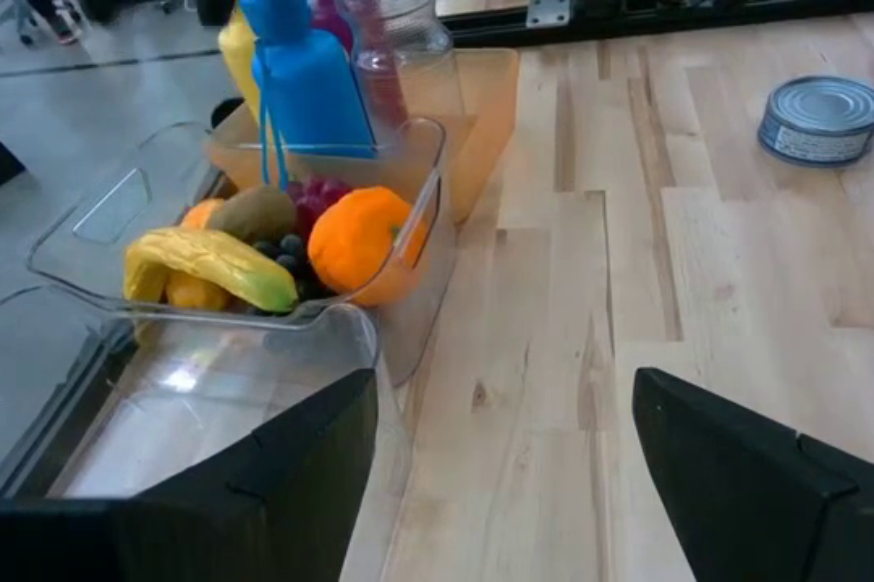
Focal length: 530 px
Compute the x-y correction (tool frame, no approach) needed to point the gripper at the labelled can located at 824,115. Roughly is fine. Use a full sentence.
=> In the wrist camera view, aligning the jaws with the labelled can located at 824,115 takes a move of 271 mm right and 50 mm up.
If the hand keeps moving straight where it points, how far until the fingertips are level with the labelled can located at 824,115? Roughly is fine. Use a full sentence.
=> The along-axis distance from the fingertips to the labelled can located at 824,115 works out to 331 mm.
